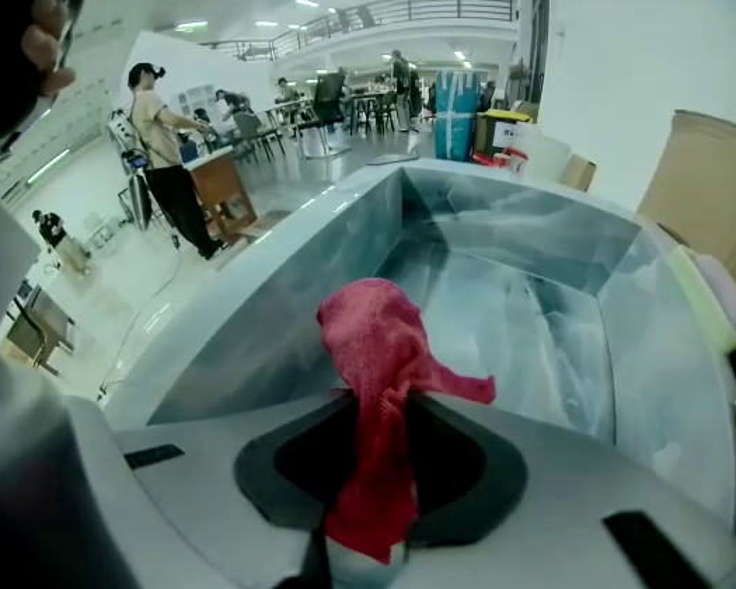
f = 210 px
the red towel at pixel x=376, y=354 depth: 105 millimetres
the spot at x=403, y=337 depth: 109 millimetres
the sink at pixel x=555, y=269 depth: 238 millimetres
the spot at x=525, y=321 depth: 221 millimetres
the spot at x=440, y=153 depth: 1832 millimetres
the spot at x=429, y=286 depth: 270 millimetres
